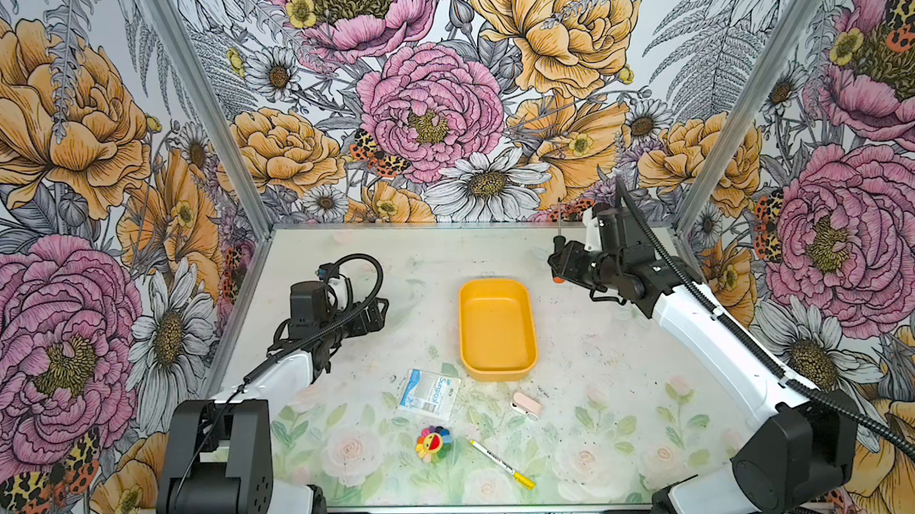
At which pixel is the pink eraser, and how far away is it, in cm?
(528, 406), 87.8 cm
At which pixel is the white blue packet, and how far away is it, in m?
(429, 394), 0.914 m
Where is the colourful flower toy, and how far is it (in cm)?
(433, 443), 84.2 cm
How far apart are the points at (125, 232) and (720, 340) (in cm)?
91.2
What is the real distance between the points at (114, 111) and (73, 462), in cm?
55.3
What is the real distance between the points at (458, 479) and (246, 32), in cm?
96.6
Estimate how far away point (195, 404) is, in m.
0.465
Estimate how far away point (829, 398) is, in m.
0.435
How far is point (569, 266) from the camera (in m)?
0.736
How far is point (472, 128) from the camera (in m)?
1.048
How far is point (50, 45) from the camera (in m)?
0.611
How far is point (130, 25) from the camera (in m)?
0.761
